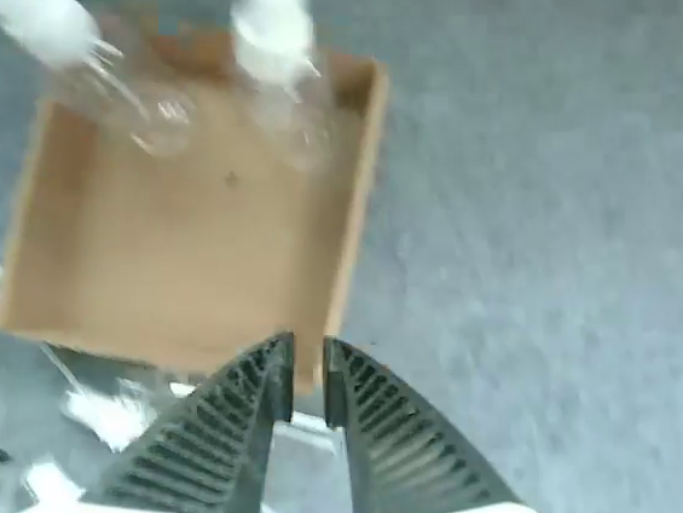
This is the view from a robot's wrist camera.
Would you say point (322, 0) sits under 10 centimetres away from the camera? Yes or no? No.
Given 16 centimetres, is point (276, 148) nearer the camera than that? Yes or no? No.
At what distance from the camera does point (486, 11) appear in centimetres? Its depth is about 29.5 centimetres.
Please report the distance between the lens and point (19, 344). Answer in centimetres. Its depth is about 29.0 centimetres.
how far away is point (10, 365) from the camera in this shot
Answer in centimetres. It's 28.9 centimetres away.
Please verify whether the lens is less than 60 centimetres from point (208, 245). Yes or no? Yes.
